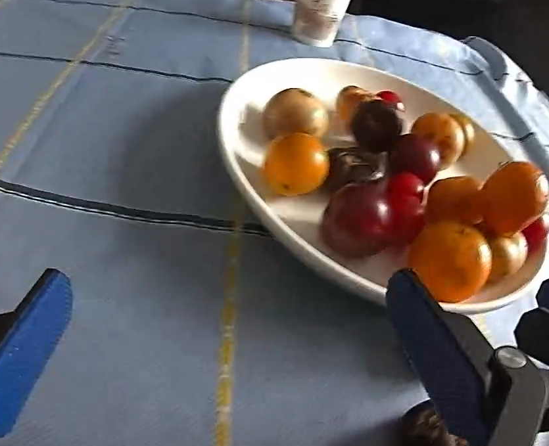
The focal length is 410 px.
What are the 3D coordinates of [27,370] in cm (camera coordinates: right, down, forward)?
(-5.7, 3.8, 8.0)

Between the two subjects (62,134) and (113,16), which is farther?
(113,16)

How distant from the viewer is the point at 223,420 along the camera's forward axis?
0.530 feet

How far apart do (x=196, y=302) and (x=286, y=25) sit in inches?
16.19

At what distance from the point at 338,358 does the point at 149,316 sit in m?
0.095

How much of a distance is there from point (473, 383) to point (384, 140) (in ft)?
0.732

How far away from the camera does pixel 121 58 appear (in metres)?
0.336

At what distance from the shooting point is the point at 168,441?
14.9cm

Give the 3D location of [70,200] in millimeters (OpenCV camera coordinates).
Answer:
(-120, -11, 216)

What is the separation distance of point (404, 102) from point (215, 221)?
229mm

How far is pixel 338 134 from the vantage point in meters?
0.319

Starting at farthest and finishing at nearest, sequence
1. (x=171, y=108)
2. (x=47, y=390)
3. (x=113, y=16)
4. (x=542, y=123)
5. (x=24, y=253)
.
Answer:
(x=542, y=123), (x=113, y=16), (x=171, y=108), (x=24, y=253), (x=47, y=390)

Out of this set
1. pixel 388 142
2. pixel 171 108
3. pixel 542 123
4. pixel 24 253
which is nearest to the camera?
pixel 24 253

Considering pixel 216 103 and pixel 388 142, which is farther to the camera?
pixel 216 103

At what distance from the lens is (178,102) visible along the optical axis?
12.06 inches

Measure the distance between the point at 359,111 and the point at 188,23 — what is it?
263mm

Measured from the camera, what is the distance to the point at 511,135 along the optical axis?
423mm

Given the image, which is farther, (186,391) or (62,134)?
(62,134)

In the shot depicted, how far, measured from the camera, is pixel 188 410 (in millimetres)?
161

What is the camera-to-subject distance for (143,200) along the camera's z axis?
0.232 meters

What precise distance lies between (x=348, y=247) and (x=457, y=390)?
135mm

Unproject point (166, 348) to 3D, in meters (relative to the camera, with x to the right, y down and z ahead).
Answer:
(-0.048, 0.059, 0.177)

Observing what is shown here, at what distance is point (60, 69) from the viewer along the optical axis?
11.92 inches
